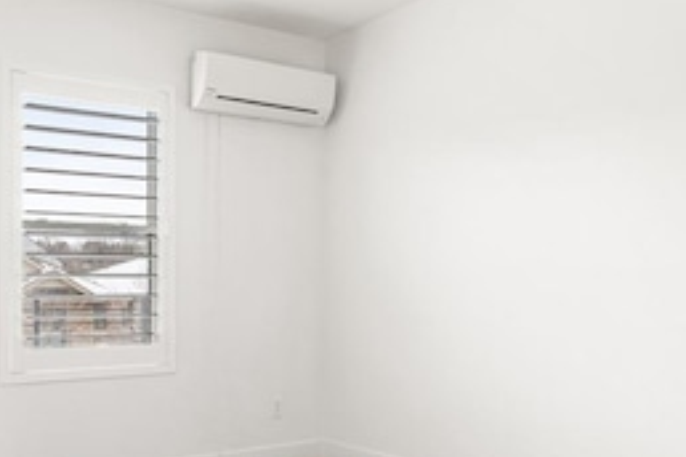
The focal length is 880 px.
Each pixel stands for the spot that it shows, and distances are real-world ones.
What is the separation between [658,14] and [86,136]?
269 cm

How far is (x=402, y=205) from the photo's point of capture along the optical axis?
4844mm

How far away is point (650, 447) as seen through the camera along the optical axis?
3.68 meters

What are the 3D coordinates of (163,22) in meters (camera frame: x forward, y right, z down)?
(4.69, -0.98, -1.11)

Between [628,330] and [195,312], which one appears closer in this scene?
[628,330]

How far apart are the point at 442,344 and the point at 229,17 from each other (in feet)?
7.11

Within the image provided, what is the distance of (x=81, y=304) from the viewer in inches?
172

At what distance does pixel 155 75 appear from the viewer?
4.65m

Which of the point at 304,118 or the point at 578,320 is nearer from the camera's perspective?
the point at 578,320

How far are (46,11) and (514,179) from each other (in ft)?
7.98

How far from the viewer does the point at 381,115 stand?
5012 millimetres

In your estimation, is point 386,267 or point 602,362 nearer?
point 602,362

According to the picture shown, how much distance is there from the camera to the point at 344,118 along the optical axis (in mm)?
5255

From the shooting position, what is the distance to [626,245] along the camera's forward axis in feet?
12.5

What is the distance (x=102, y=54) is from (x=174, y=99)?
460 millimetres

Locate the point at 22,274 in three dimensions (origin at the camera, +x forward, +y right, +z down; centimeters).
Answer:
(415, -158, 23)

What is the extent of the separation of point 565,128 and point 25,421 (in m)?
2.88

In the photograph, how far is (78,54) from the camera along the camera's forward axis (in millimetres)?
4362

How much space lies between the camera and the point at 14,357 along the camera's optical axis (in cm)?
407

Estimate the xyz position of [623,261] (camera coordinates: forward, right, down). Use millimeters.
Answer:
(3817, 1150, 143)

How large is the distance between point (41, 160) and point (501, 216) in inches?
89.6
